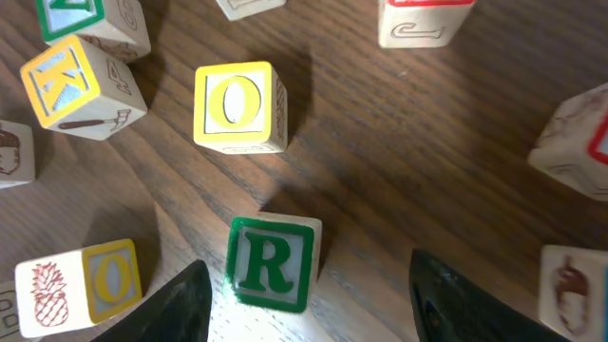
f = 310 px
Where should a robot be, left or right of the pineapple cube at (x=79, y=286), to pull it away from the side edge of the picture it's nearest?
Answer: Right.
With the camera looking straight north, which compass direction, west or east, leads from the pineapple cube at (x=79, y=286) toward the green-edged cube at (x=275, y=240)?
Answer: East.
